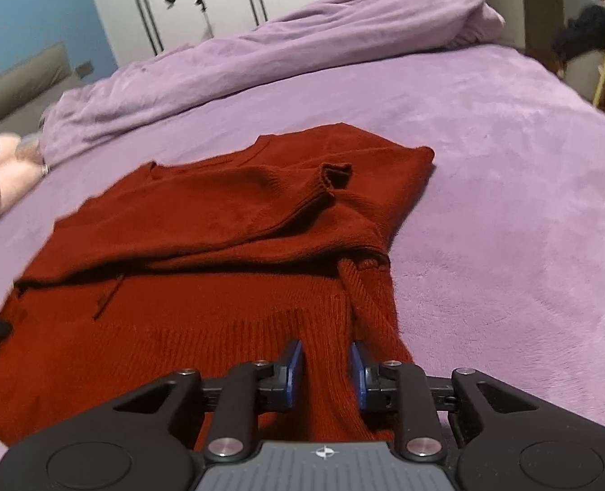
distance camera the spot at (542, 296)
[A] 4.1 cm [B] 7.7 cm [C] 14.1 cm [D] 2.2 cm
Answer: [C] 14.1 cm
distance camera the spot at (375, 35)
[A] 119.1 cm [B] 14.3 cm [C] 58.8 cm [D] 29.0 cm
Answer: [C] 58.8 cm
distance camera the spot at (193, 219)
[A] 15.8 cm [B] 52.7 cm [C] 96.2 cm [D] 28.8 cm
Answer: [D] 28.8 cm
distance camera the spot at (228, 358)
[A] 26.0 cm [B] 16.1 cm [C] 42.0 cm
Answer: [B] 16.1 cm
